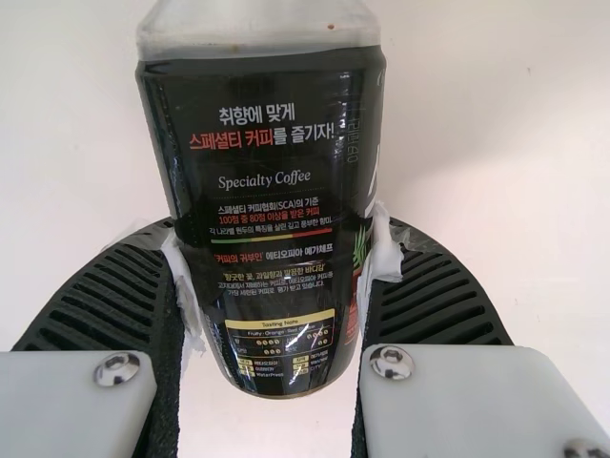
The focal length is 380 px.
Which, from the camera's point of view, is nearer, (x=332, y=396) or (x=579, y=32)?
(x=579, y=32)

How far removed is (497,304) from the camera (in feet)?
0.60

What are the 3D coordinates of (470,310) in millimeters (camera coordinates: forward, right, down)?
(80, 36, 18)

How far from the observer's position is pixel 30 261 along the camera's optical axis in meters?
0.24

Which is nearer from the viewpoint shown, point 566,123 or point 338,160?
point 338,160

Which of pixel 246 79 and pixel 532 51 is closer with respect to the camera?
pixel 246 79

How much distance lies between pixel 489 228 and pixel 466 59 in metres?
0.07

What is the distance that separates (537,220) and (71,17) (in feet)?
0.79

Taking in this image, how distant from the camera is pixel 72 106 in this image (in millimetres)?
196

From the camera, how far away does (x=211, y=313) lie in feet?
0.34

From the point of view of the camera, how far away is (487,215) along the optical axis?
17.0 cm

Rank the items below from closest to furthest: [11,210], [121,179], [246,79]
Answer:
[246,79], [121,179], [11,210]

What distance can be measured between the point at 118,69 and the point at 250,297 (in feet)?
0.50

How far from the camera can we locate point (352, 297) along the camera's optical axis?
107 millimetres

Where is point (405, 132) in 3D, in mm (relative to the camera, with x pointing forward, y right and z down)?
(166, 44, -43)

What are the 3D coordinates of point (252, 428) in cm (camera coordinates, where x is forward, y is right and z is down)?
(24.5, -3.5, 13.2)

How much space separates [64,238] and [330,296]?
0.20 m

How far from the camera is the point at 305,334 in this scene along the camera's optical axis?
0.10m

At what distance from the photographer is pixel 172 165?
8.4 centimetres

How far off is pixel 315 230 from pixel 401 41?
10.7 centimetres

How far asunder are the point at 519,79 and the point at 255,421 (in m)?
0.24

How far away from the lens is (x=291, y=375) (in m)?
0.11

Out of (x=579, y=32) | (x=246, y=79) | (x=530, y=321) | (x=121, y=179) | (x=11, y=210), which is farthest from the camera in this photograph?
(x=11, y=210)
